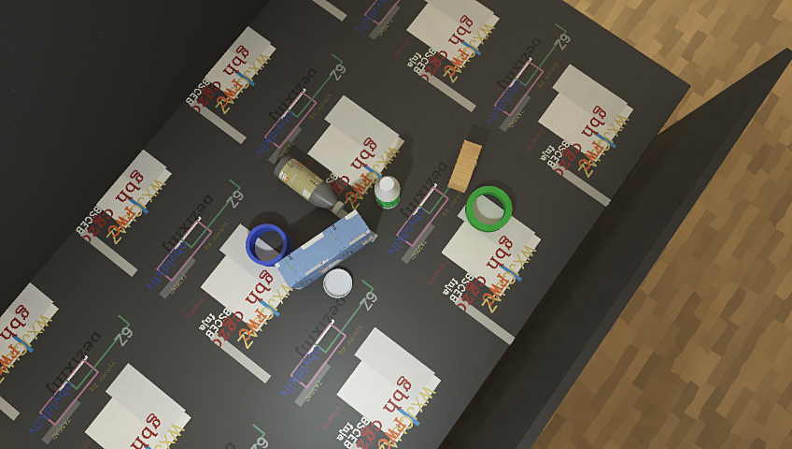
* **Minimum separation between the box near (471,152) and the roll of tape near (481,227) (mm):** 15
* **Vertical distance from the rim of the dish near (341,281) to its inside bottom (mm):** 11
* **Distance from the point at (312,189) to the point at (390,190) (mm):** 191
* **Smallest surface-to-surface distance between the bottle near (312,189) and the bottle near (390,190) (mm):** 73
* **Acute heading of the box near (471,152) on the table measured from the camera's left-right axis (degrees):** 70
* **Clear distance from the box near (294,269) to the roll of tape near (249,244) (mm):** 18
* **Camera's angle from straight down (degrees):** 9
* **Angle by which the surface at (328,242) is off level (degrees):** 0
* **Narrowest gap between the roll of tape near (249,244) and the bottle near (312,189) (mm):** 89
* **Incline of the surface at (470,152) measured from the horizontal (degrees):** 0
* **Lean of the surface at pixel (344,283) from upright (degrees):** 90
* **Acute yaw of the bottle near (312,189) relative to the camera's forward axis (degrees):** 52
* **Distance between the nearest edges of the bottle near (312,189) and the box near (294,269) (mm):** 34
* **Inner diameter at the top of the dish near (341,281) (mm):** 62
